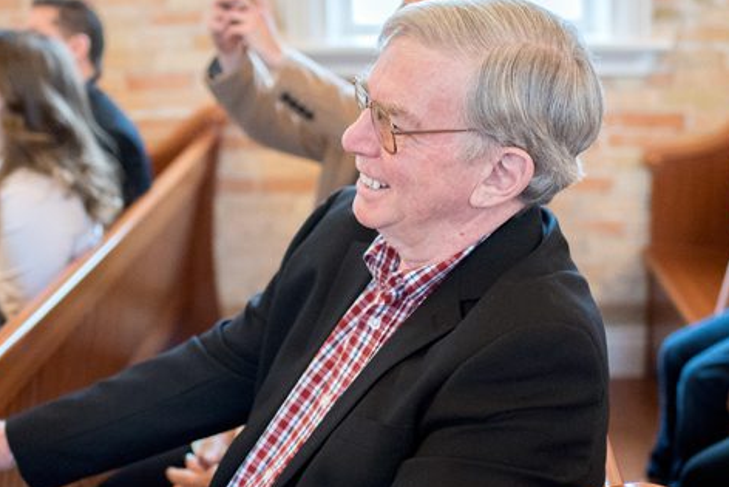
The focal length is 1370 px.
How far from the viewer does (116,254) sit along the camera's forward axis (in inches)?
134

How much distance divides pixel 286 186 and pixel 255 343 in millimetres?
3002

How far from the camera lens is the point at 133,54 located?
5.01 metres

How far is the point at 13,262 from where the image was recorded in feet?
12.0

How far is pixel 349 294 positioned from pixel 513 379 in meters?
0.37

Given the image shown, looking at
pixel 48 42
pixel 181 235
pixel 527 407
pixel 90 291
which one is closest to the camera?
pixel 527 407

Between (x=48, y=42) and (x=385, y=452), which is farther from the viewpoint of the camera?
(x=48, y=42)

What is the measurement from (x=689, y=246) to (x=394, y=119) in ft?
11.1

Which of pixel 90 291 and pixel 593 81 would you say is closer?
pixel 593 81

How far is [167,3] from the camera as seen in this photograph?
495 centimetres

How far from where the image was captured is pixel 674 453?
358cm

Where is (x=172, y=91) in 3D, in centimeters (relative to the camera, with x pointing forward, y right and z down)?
(504, -71, -56)

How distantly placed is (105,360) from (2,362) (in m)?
1.18

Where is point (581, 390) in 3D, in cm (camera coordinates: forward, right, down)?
(159, 25, 17)

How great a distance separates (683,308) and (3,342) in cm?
231

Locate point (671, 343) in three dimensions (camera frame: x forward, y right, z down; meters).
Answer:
(3.70, 0.83, 0.27)

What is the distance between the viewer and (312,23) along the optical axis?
4.85 meters

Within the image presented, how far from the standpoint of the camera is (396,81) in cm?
170

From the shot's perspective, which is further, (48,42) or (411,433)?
(48,42)

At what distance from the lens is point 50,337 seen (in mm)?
2815

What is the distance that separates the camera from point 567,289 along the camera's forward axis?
1.66 m

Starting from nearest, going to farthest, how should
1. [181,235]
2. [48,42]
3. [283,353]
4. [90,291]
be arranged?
[283,353]
[90,291]
[48,42]
[181,235]

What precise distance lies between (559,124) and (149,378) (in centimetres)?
80
